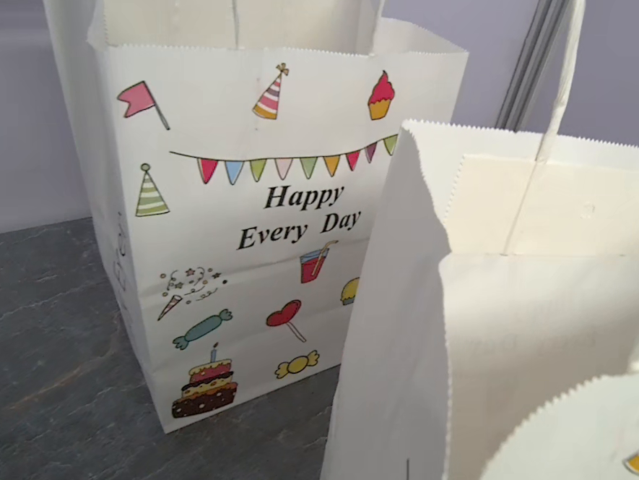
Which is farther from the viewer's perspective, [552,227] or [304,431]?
[304,431]

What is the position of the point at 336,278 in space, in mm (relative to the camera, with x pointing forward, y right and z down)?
(386, 17, 30)

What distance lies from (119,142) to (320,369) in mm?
261

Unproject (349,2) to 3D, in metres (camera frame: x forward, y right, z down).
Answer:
(0.384, 0.027, -0.162)

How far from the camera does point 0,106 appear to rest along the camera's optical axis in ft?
1.654

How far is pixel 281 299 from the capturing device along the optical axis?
370 mm

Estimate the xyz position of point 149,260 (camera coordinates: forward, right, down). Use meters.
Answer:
(0.301, -0.092, 0.013)

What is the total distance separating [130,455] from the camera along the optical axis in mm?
379

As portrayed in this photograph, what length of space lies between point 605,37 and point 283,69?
59.7cm

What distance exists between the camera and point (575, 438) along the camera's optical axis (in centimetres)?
8.8

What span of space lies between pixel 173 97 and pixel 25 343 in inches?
11.37

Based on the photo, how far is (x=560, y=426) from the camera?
8.7 centimetres

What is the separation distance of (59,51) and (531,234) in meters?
0.304

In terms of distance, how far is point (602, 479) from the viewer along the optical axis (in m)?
0.095

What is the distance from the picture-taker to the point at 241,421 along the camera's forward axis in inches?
15.99

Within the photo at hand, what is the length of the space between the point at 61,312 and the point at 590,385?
0.475m

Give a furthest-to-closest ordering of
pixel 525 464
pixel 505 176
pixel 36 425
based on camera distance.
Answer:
pixel 36 425
pixel 505 176
pixel 525 464

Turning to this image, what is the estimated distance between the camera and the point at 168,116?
263 millimetres

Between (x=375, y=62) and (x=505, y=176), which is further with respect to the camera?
(x=375, y=62)

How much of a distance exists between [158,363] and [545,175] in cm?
27.0

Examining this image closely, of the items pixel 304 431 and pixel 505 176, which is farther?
pixel 304 431

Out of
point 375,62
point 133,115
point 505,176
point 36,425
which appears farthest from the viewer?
point 36,425

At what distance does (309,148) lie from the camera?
30.4cm
